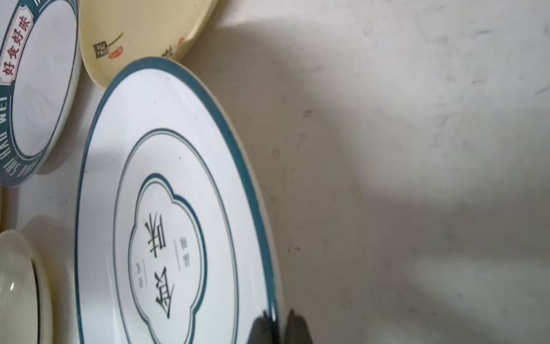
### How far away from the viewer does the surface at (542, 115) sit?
That's 92 mm.

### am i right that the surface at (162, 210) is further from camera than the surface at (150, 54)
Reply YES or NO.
NO.

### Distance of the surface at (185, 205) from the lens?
Looks like 157 mm.

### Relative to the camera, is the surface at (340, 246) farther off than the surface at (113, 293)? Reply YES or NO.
NO.

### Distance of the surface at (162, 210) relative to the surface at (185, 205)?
Approximately 21 mm.

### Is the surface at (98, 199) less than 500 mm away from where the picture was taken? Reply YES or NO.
YES.

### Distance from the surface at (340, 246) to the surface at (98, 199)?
152 mm or so.

